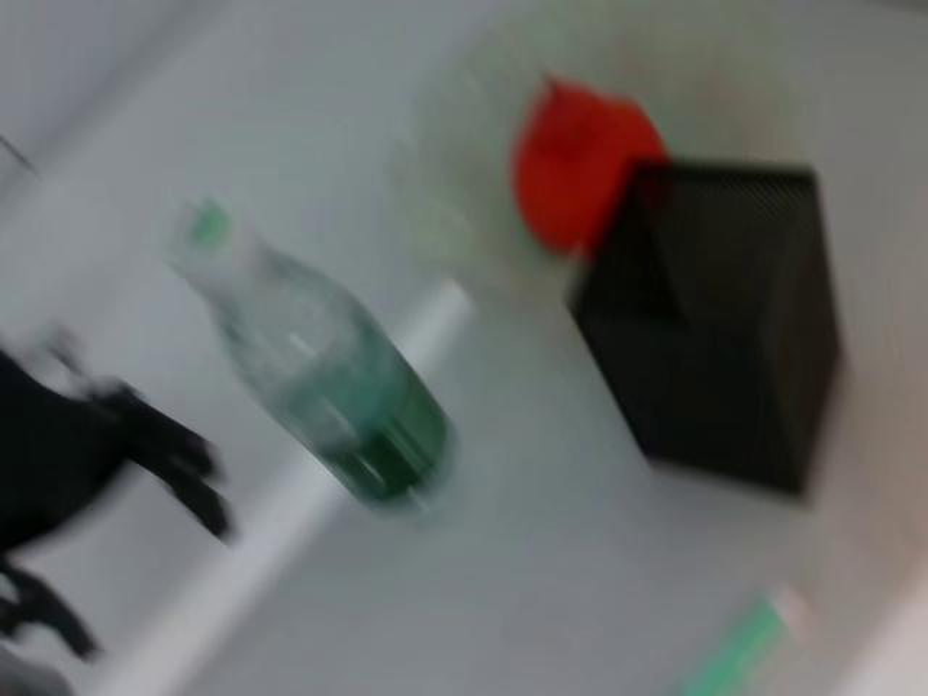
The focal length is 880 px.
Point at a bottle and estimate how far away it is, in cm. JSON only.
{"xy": [308, 348], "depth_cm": 34.6}
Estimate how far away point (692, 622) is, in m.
0.358
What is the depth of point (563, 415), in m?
0.447
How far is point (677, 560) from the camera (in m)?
0.376
